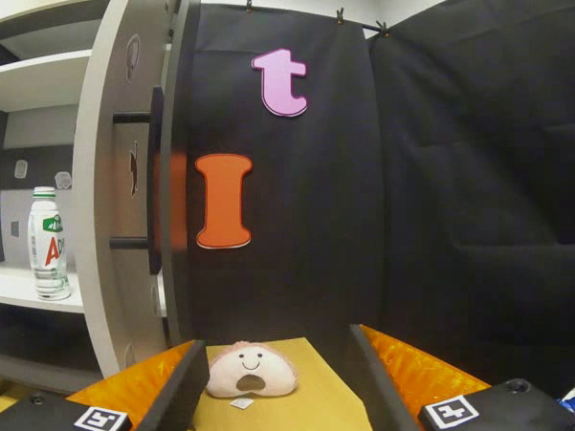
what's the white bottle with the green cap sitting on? it's sitting on a white shelf on the left.
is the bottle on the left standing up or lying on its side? it's standing upright.
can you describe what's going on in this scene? a gripper with two orange-lined fingers is pointing at a smiling pink plush thing on a yellowish surface. behind it is a black cloth backdrop with a couple of colourful letter shapes, and shelves with a bottle stand off to the left.
I'm trying to figure out if point <481, 69> or the little plush toy at <253, 369> is closer to the camera. Which? little plush toy at <253, 369>
For point <479, 47> and point <91, 232>, which is farther from the camera? point <479, 47>
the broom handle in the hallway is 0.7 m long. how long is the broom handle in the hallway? the broom handle is 0.7 m long.
What's the camera depth reading for point <488, 330> (centimetres)? No need to be exact. Just the number. 75
Which one is deeper in the image, point <41, 359> or point <12, 213>? point <12, 213>
